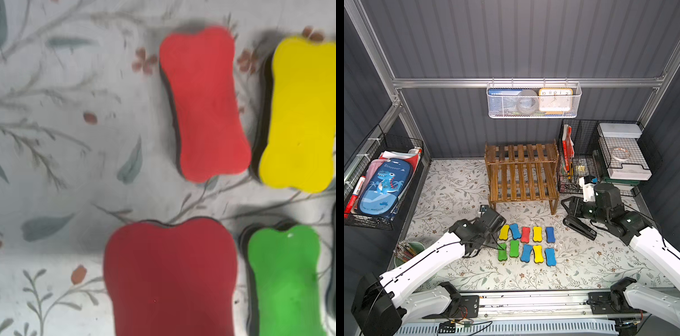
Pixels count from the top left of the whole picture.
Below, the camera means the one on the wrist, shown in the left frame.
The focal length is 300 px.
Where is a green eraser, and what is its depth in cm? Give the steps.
Pixel: (288, 296)
Opposite edges: (257, 299), (319, 294)
Apparent size = √((319 − 257)² + (299 − 294)²) = 62 px
Actual size ≈ 3.3 cm
Depth = focal length × actual size ÷ apparent size = 300 × 3.3 ÷ 62 = 16.0 cm
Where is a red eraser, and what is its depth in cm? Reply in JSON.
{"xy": [174, 296], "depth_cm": 8.2}
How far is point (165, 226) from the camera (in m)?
0.086
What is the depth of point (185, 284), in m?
0.082
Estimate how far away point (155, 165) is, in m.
0.171
